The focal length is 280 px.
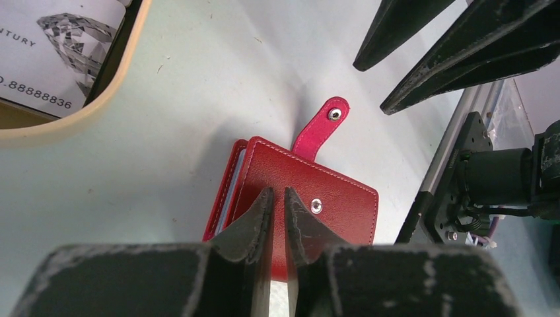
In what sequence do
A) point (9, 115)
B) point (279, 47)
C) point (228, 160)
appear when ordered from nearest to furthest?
1. point (9, 115)
2. point (228, 160)
3. point (279, 47)

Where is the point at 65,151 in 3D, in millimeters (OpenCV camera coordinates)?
(-95, -4, 124)

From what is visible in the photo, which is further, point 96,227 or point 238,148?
point 238,148

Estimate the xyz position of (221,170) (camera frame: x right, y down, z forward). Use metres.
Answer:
(-0.035, 0.006, 0.166)

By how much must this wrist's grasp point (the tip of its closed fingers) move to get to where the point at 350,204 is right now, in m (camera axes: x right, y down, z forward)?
(0.047, 0.011, 0.035)

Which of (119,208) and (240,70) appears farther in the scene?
(240,70)

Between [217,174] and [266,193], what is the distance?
45mm

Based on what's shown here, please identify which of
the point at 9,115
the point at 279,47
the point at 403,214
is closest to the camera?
the point at 9,115

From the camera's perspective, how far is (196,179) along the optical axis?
0.157m

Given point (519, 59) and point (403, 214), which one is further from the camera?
point (403, 214)

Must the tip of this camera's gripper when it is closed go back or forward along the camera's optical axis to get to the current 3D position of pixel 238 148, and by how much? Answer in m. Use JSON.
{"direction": "forward", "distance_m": 0.021}

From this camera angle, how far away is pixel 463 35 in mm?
117

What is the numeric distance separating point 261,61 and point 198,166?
83 mm

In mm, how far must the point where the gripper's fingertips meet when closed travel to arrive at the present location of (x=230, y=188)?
28

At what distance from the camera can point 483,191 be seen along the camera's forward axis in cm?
30.7

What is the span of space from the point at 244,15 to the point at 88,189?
138 mm

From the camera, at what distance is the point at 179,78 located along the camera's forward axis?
0.514 feet

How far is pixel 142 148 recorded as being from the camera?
142 mm

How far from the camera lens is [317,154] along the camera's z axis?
213mm

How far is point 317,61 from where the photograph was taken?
0.730ft

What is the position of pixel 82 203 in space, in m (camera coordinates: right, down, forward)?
(-0.089, 0.020, 0.126)

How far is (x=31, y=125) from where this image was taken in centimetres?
9.8

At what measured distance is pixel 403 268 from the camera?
32 mm

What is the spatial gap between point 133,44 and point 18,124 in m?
0.047

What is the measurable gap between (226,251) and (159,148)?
9.5 centimetres

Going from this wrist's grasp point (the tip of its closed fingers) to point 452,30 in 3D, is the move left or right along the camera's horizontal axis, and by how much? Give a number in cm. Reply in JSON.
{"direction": "right", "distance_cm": 7.5}

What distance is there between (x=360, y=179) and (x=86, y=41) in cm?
20.3
